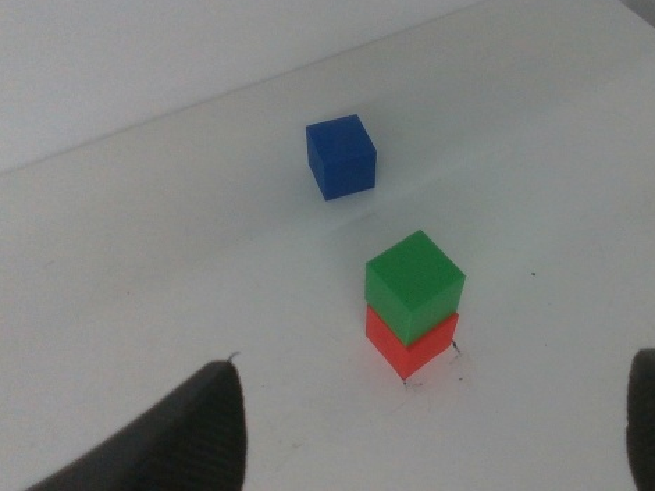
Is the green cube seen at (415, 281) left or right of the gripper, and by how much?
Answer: 0.3 cm to the left.
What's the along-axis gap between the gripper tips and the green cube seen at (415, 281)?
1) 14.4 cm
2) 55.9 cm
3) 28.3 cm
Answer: 3
